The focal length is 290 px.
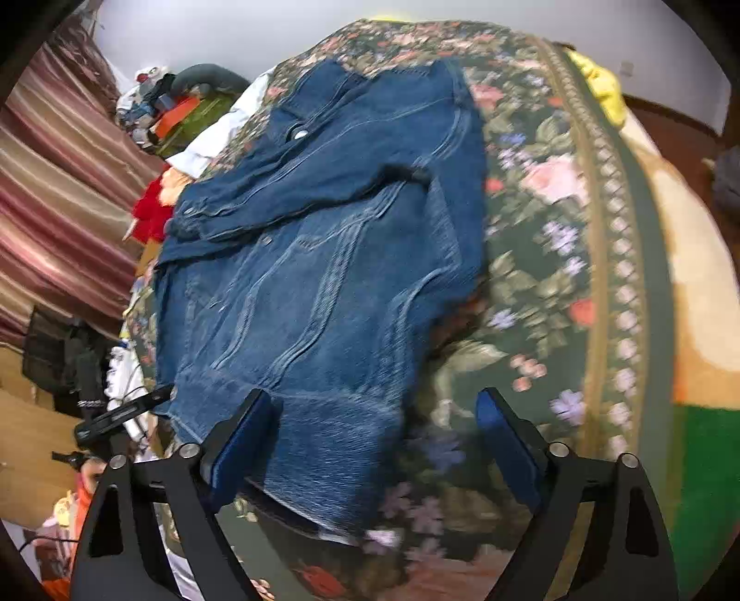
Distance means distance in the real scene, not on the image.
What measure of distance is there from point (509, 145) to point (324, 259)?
0.205m

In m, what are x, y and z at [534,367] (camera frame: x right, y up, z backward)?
(0.083, -0.028, -0.128)

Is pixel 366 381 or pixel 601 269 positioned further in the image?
pixel 601 269

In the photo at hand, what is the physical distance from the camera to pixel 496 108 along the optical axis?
0.235 meters

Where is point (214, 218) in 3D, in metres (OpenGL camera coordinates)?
(-0.244, 0.144, -0.372)

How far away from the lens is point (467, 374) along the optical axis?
13.2 centimetres

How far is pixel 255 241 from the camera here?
325 mm

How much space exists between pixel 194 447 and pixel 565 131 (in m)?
0.336

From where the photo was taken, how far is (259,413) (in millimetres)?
95

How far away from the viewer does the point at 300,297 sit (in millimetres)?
187

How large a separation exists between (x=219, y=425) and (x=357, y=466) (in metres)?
0.049

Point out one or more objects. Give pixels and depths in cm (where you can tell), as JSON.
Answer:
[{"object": "curtain", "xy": [60, 194]}, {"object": "stuffed toy", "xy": [151, 217], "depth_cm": 55.7}]

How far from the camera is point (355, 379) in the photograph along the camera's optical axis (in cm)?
11.4

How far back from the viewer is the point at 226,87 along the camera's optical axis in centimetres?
111.6

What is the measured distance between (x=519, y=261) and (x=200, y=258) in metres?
0.408

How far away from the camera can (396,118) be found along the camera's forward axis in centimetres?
25.1

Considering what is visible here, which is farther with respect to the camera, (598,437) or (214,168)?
(214,168)

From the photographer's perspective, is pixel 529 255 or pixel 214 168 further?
pixel 214 168
